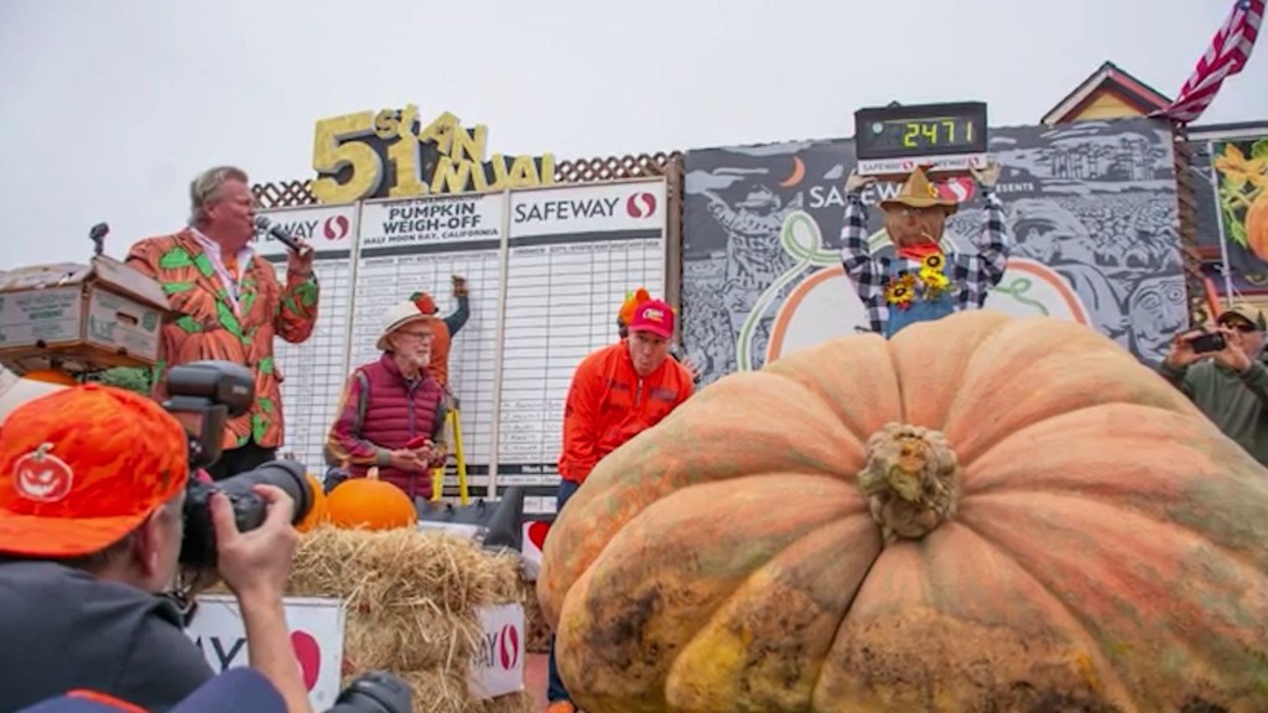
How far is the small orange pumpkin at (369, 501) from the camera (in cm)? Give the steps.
Endpoints: (323, 502), (415, 508)
Physical size ≈ 32.1 cm
Size in the image = sqrt((415 - 323)^2 + (508 - 502)^2) = 92 px
Focal length ≈ 1050 px
Distance from the camera = focal length * physical size / size in the image = 1050 * 32.1 / 92 = 366.4 cm
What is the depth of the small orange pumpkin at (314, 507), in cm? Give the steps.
Endpoints: (317, 477), (304, 533)
Physical size ≈ 18.8 cm
Size in the image = sqrt((317 - 304)^2 + (533 - 477)^2) = 57 px
Distance from the camera = focal length * physical size / size in the image = 1050 * 18.8 / 57 = 346.3 cm
